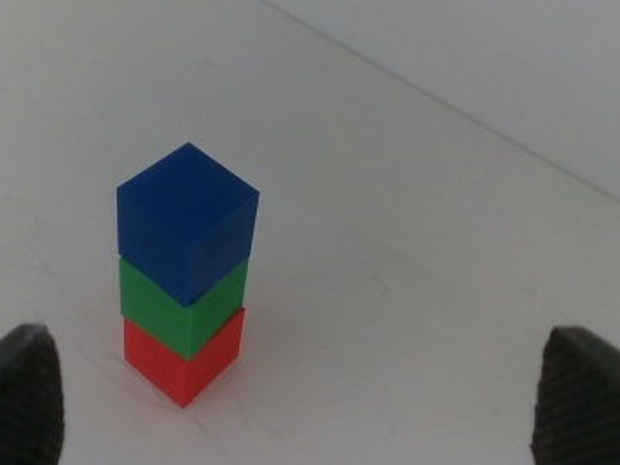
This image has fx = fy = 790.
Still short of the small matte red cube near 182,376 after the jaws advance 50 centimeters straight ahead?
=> No
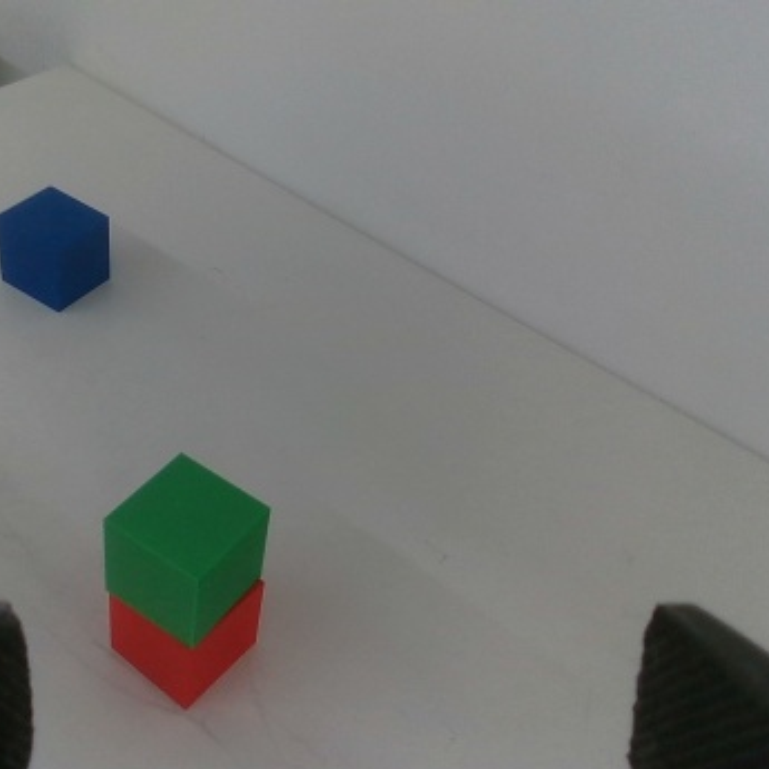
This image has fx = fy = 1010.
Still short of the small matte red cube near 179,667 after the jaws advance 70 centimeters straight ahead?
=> No
